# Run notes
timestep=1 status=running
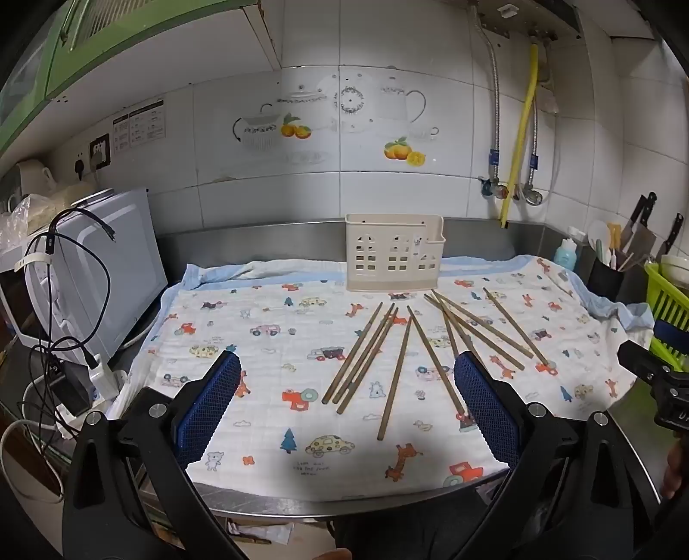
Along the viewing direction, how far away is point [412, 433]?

258 mm

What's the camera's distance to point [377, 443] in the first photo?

248 mm

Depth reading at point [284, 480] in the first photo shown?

204 mm

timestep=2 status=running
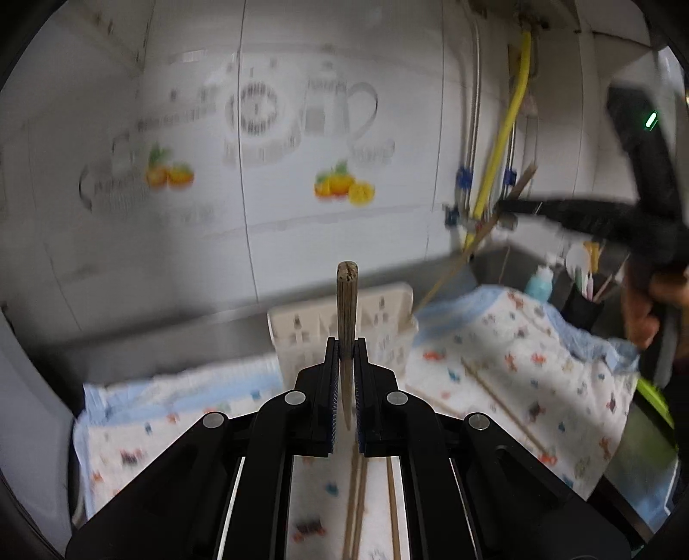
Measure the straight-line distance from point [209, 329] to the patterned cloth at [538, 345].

626 mm

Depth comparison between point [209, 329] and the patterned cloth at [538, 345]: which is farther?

the patterned cloth at [538, 345]

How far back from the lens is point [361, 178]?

380 mm

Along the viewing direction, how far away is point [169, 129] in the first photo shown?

437 mm

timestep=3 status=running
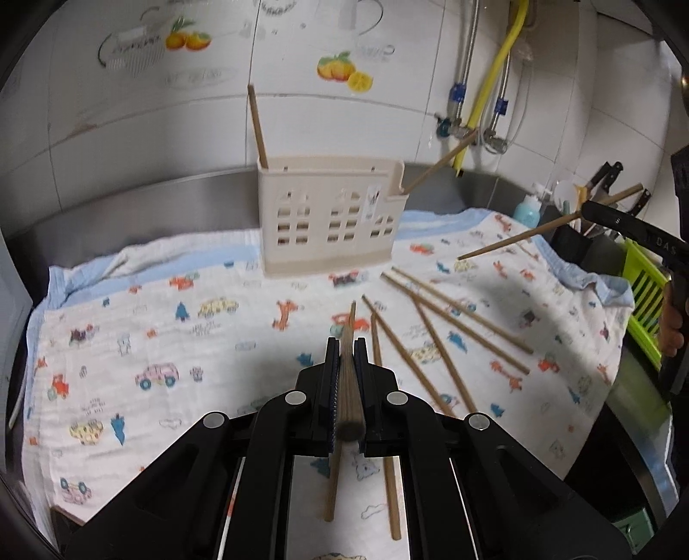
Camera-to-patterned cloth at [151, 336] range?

230 mm

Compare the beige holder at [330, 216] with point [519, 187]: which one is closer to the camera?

the beige holder at [330, 216]

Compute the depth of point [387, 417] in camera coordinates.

69 mm

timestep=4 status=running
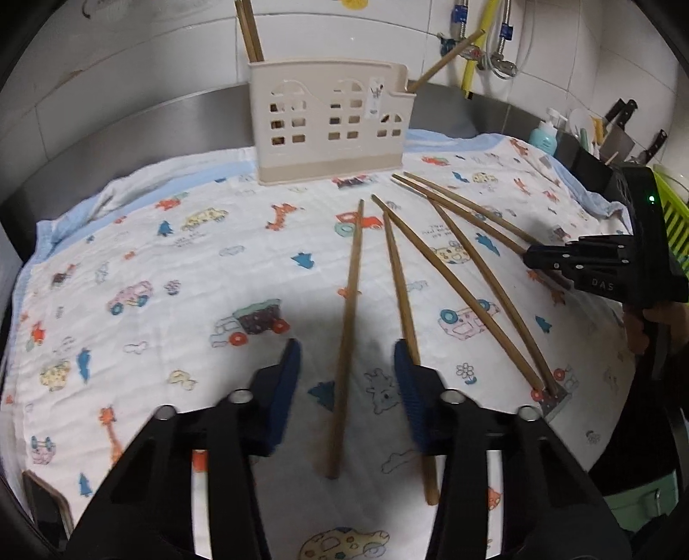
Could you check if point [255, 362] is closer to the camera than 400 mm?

yes

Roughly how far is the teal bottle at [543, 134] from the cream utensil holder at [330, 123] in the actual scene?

502 mm

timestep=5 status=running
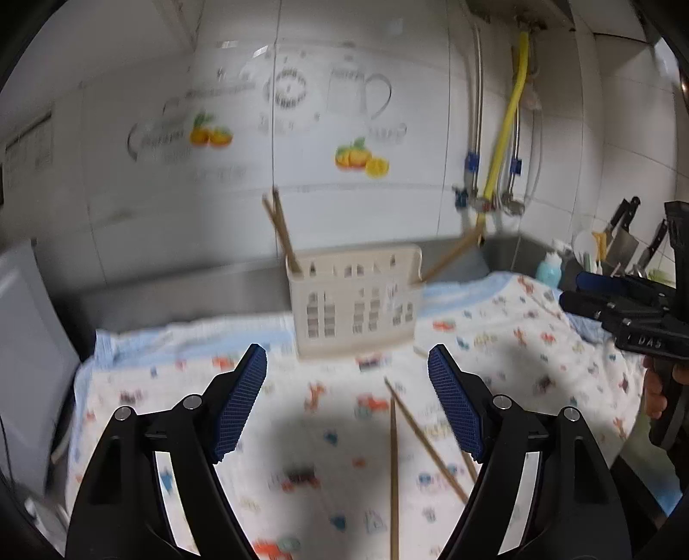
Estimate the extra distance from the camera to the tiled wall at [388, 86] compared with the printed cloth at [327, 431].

87 mm

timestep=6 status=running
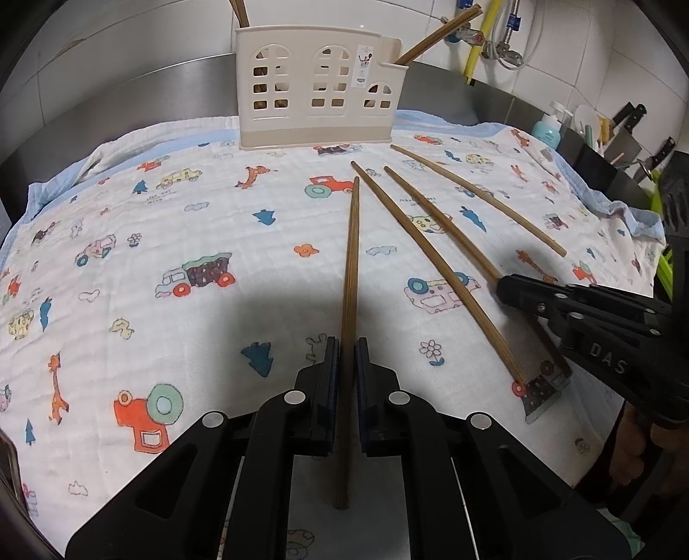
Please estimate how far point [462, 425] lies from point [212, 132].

383 mm

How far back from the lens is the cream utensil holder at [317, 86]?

223 mm

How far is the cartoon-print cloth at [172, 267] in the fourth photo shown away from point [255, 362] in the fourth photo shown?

119 mm

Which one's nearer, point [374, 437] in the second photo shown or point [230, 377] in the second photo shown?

point [374, 437] in the second photo shown

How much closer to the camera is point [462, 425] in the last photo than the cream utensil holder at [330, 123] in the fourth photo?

182 mm

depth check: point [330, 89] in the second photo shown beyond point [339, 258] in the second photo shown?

no

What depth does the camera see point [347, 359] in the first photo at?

365 mm

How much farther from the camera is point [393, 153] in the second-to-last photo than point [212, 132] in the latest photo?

147 mm

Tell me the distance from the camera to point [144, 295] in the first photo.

434 mm

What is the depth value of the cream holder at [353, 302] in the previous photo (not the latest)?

341 mm

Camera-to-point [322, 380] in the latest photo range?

90 mm

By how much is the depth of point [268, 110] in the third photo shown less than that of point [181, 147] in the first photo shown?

147 mm

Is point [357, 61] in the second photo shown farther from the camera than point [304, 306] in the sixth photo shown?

yes

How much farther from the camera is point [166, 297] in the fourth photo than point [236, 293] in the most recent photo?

30 mm

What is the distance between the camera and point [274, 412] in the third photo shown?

65 mm

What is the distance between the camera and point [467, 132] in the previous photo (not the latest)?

453 mm

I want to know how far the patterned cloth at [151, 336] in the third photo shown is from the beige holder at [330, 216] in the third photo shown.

253 mm

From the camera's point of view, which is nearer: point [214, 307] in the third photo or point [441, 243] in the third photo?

point [214, 307] in the third photo

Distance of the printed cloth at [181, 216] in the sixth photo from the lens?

176 mm

